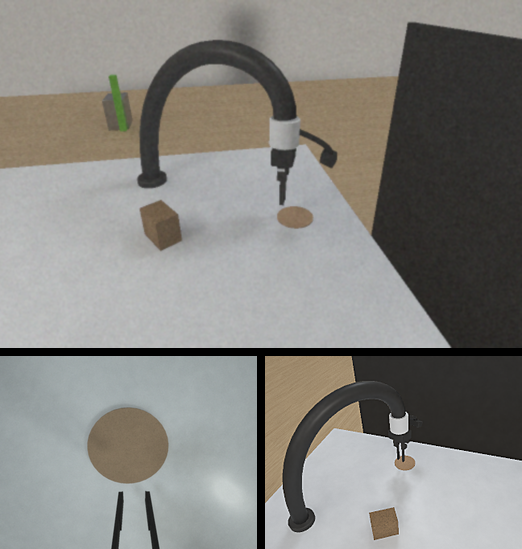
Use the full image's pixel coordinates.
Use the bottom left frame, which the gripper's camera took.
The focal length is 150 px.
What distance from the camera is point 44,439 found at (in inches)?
6.90

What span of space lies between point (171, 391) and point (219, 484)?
142 mm

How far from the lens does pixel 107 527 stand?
9.20 inches

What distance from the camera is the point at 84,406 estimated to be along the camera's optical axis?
16.1 cm

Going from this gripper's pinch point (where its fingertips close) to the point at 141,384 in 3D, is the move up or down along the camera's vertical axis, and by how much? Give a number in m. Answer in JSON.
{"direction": "up", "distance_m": 0.114}

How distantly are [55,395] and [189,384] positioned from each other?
139 mm

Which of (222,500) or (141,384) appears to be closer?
(141,384)

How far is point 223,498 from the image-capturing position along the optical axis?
0.709 ft

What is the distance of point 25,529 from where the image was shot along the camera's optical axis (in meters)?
0.231

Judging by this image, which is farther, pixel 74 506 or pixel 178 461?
pixel 74 506

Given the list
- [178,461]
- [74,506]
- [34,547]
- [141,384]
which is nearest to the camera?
[141,384]

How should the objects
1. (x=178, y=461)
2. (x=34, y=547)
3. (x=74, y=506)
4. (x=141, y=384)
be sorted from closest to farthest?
(x=141, y=384)
(x=178, y=461)
(x=74, y=506)
(x=34, y=547)

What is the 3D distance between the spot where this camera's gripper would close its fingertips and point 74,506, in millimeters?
109

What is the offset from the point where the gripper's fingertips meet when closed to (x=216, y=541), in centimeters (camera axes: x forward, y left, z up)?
(9.9, -14.3, -10.6)

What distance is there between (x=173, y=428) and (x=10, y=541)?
0.304 m

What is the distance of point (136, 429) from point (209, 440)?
9.0 cm

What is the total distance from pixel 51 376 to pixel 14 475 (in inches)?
5.24

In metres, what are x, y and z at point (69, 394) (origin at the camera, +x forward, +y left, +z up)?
(0.156, 0.062, 0.061)

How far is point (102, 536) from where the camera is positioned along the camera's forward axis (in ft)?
0.790

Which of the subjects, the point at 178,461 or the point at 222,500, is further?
the point at 222,500

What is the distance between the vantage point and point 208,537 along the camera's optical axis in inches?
9.75

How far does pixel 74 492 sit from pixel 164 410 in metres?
0.158

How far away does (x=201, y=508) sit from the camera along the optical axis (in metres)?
0.223

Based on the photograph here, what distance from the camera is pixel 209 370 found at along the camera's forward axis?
0.150 meters

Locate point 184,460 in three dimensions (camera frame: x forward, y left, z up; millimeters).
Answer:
(190, -71, -10)

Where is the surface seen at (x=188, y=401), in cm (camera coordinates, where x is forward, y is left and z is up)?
(16.2, -6.5, 5.5)

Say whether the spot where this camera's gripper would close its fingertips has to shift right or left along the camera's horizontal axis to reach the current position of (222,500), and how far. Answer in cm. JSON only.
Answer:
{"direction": "right", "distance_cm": 12.9}
